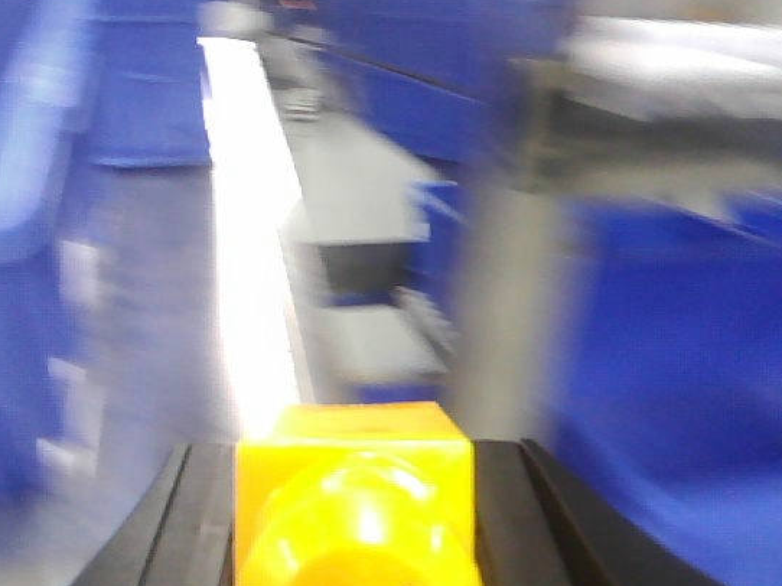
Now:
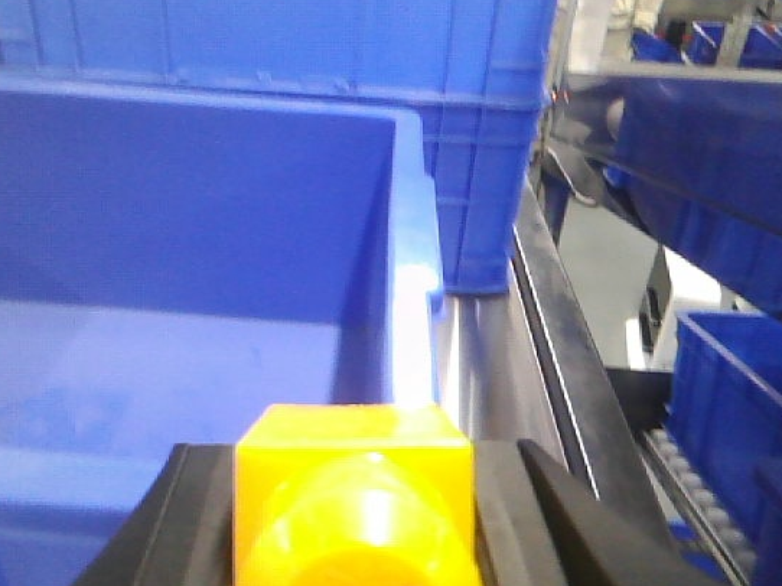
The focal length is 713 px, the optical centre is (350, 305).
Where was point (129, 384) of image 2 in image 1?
out of view
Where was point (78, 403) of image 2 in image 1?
out of view
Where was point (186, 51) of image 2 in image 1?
out of view
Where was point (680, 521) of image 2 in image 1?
[427, 365]
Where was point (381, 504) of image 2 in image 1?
moved
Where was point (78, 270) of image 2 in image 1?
out of view
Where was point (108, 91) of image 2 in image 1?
out of view
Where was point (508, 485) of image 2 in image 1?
on the gripper
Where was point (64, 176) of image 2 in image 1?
out of view
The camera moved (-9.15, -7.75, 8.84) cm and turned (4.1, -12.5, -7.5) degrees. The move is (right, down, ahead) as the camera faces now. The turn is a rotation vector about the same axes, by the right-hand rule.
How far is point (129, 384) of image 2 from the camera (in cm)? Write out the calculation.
Match in image 1: out of view, so can't triangulate
Estimated depth ~ 48.0 cm
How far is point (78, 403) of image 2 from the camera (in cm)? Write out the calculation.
Match in image 1: out of view, so can't triangulate
Estimated depth ~ 46.2 cm
